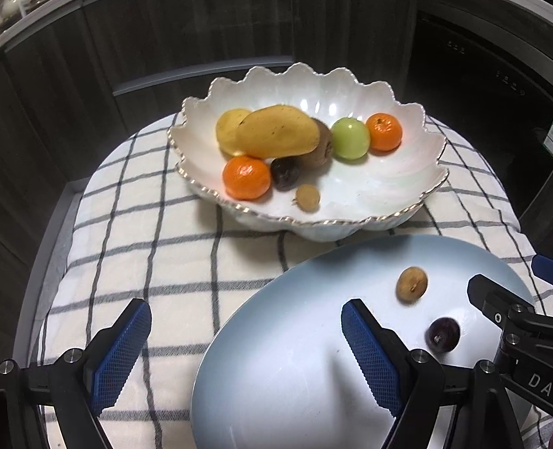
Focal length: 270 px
Q1. How far away from the viewer does the dark plum at <285, 172> sit (m)? Return JSON.
A1. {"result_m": 0.255}

Q2. Which is at a greater distance from the camera, pixel <306, 279> or the pale blue plate at <293, 403>? Return JSON.
A2. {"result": "pixel <306, 279>"}

Q3. Looking at this photo, what's the depth of the small tan fruit at <308, 197> (m)? Return JSON.
A3. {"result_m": 0.242}

Q4. Find the distance between pixel <351, 63> and the yellow mango at <278, 132>. [m] Return JSON.
A4. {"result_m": 0.737}

Q5. The yellow mango at <278, 132> and the green apple at <351, 138>: which of them is farther from the lens? Return JSON.
A5. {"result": "green apple"}

Q6. How far is pixel <111, 431> from where the picture was taken (m)? Return JSON.
A6. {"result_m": 0.126}

Q7. what is distance of the dark round fruit at <443, 335> to the camera
[m] Return JSON.
A7. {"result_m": 0.158}

Q8. Estimate the distance that separates the pale blue plate at <293, 403> and pixel <413, 282>. [m] Return JSON.
A8. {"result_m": 0.126}

